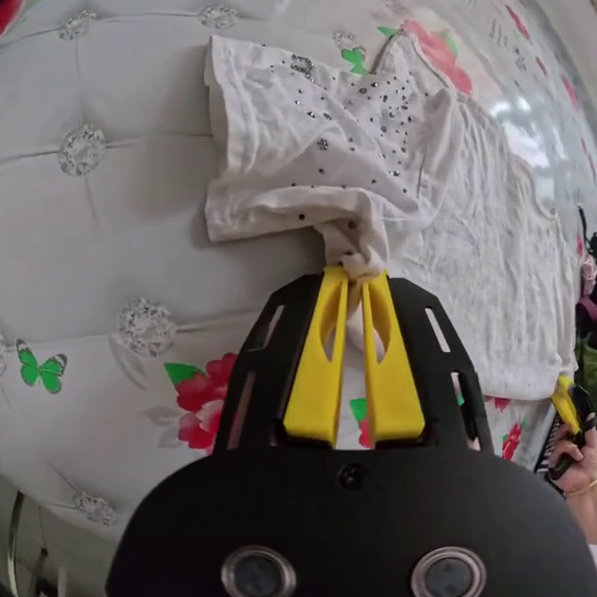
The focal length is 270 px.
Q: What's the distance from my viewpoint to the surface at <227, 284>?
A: 17.1 cm
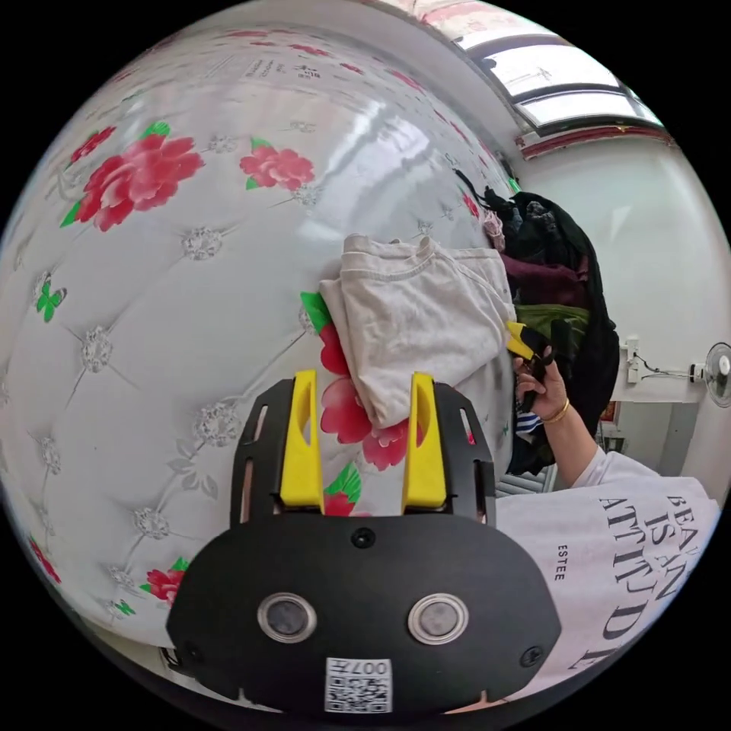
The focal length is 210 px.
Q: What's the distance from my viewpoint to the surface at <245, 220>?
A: 15.0 cm
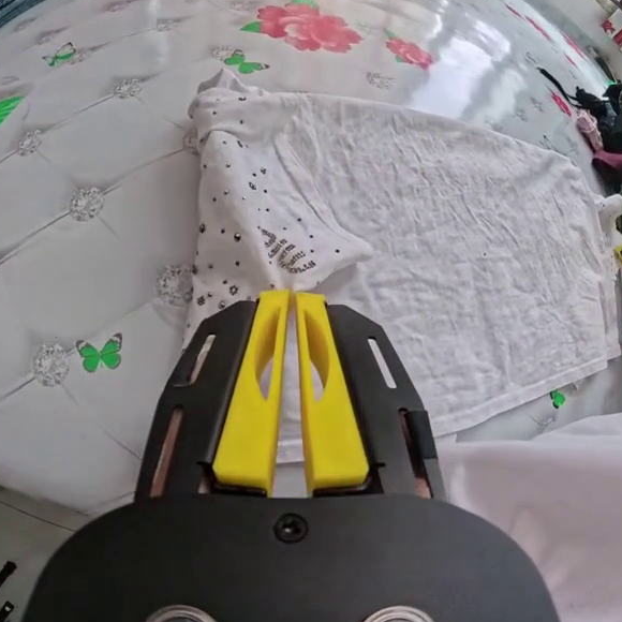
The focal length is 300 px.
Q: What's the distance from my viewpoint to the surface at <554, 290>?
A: 32.7 cm
